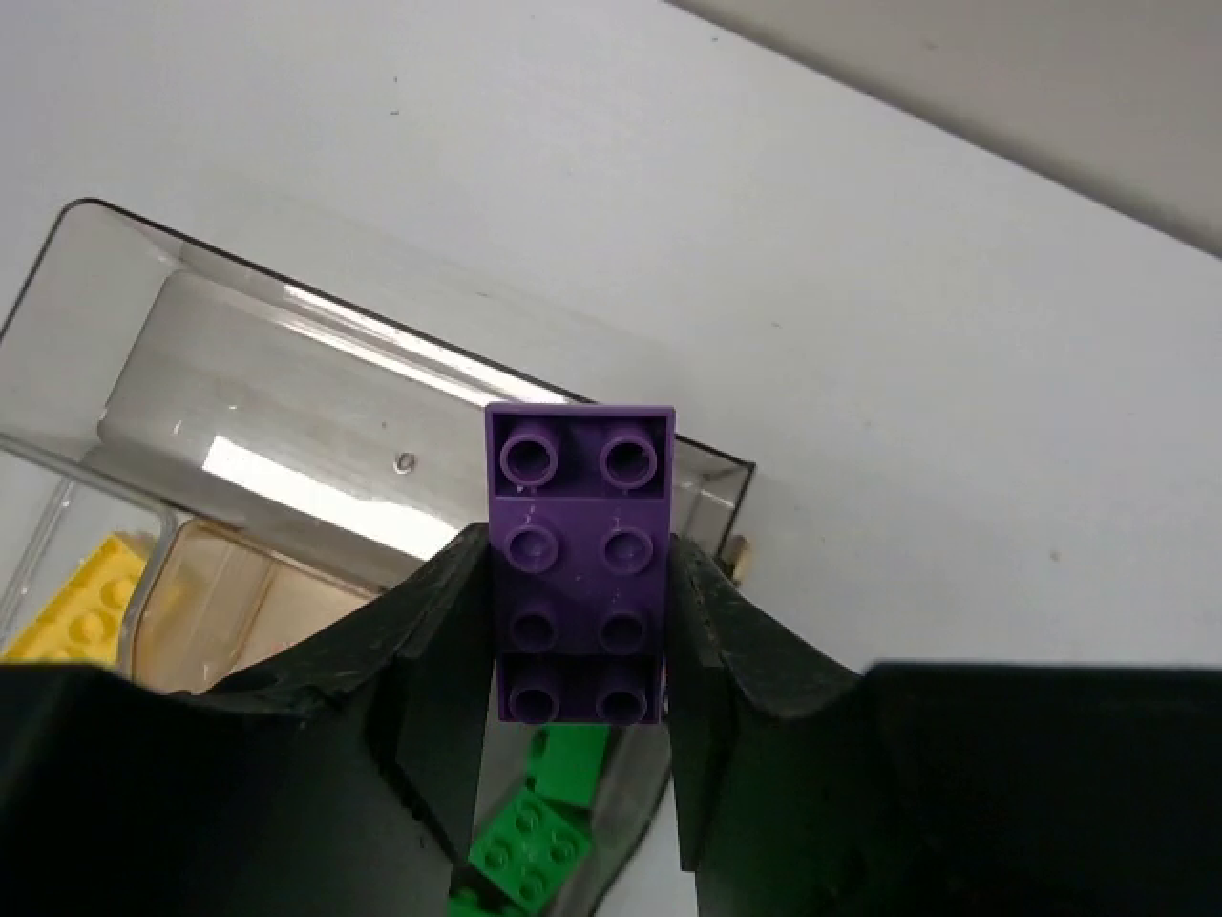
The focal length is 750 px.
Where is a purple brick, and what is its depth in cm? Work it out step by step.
Position in the image: (583, 554)
Opposite edges: (573, 722), (580, 409)
Size in the image = √((580 - 573)² + (722 - 409)²) = 313 px
True size ≈ 5.9 cm
Depth = focal length · true size / size in the image = 750 · 5.9 / 313 = 14.1 cm
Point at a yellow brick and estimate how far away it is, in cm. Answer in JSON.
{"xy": [77, 602], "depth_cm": 26.2}
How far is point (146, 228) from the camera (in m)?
0.251
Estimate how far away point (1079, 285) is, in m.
0.308
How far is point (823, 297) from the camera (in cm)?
30.2
